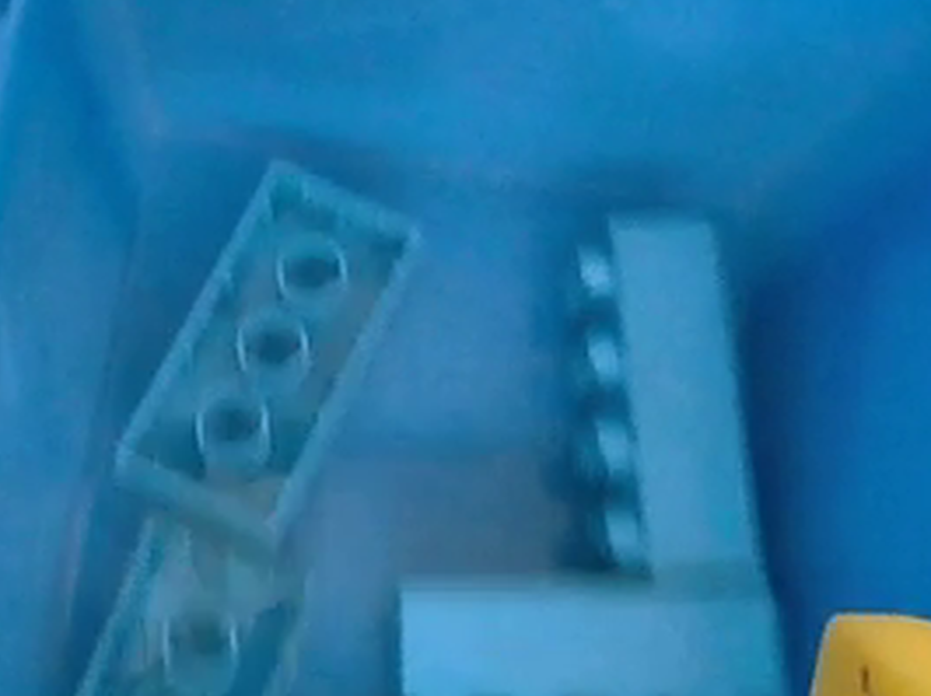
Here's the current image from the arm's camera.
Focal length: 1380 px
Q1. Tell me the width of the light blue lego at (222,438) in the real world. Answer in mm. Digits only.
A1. 32

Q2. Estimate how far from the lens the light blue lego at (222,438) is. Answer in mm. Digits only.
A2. 252

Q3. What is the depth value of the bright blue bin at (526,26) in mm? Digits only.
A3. 223

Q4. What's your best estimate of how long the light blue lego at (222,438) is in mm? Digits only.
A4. 67

